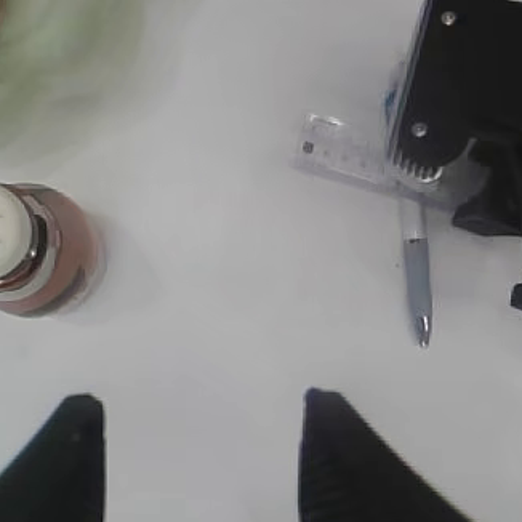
Wiping the photo from its left edge toward its right edge, which gets reached sooner, the bottle at [20, 252] or the ruler at [346, 154]?

the bottle

Should a person facing the camera turn right to look at the ruler at [346, 154]?

no

Would you be wrong to say the bottle at [20, 252] is in neither the centre nor the left of the picture?

yes

